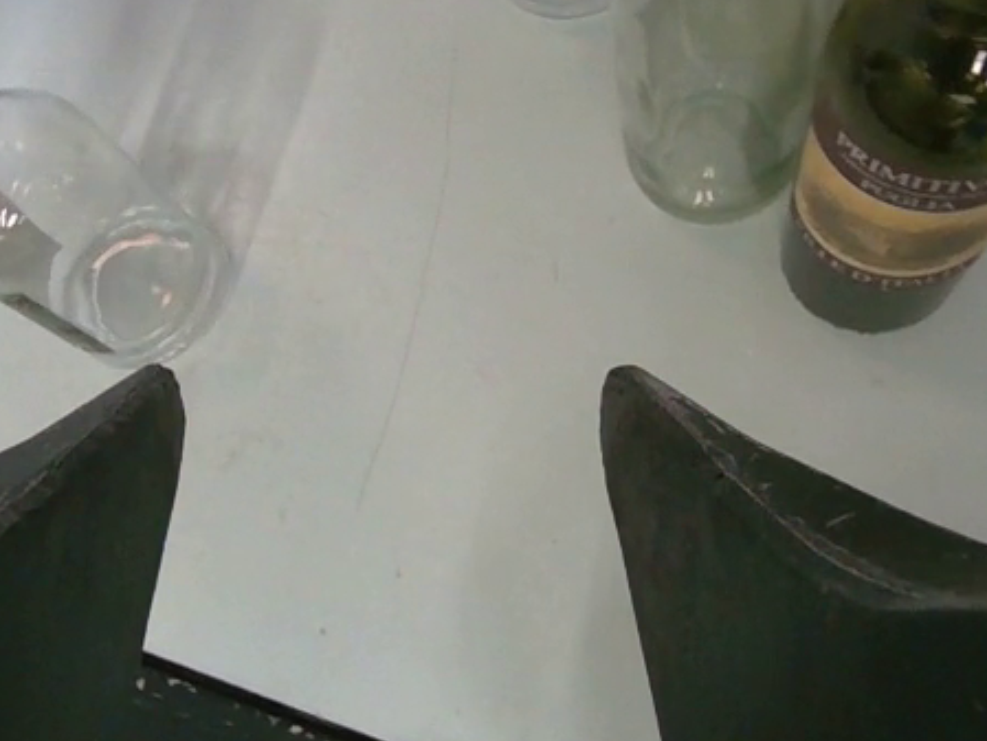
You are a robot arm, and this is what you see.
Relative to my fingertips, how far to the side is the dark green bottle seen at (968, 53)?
About 6.1 inches to the right.
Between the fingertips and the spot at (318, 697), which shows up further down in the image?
The spot at (318, 697) is further down in the image.
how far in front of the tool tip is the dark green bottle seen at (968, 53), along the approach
I'd say 4.8 inches.
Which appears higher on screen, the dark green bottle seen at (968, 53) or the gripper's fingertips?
The dark green bottle seen at (968, 53) is higher in the shot.
